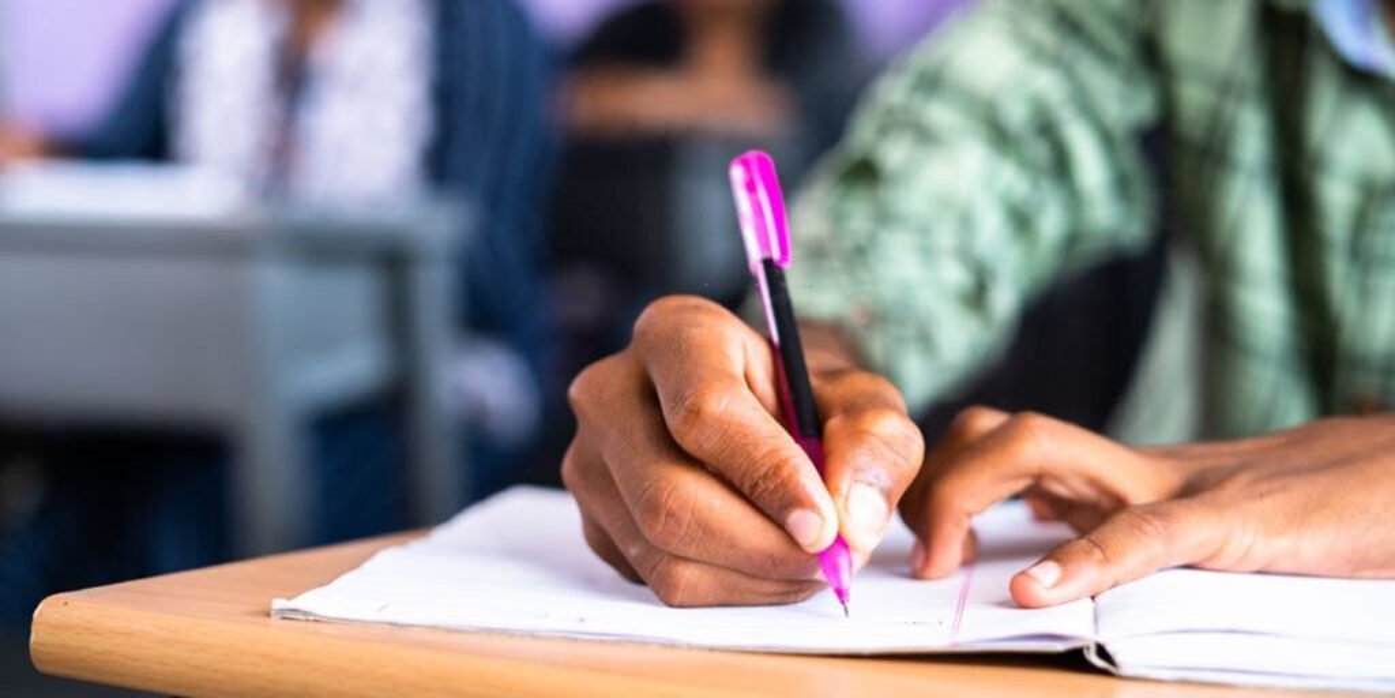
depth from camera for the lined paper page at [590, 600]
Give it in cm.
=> 64.4 centimetres
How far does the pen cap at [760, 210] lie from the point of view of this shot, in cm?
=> 65.5 centimetres
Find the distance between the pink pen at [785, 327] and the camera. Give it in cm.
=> 65.0 centimetres
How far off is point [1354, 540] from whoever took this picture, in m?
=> 0.642 metres
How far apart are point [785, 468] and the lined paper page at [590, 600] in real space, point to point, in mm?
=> 79 millimetres
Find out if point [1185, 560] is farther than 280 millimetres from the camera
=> yes
